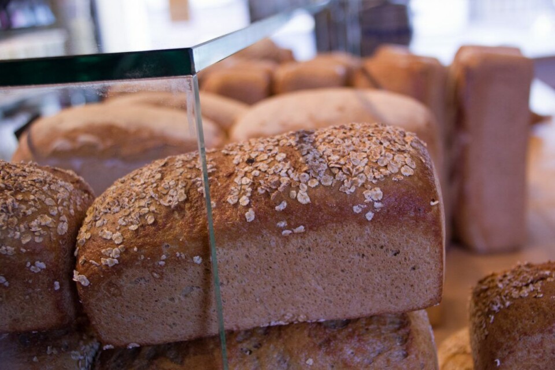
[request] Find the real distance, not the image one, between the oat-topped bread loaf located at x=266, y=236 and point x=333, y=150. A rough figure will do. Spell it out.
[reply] seventy-five millimetres
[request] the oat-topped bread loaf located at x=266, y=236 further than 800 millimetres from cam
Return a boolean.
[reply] false
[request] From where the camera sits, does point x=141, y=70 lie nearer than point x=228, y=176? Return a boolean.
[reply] true
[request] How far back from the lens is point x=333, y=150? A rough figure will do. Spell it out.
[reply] five hundred twenty-eight millimetres
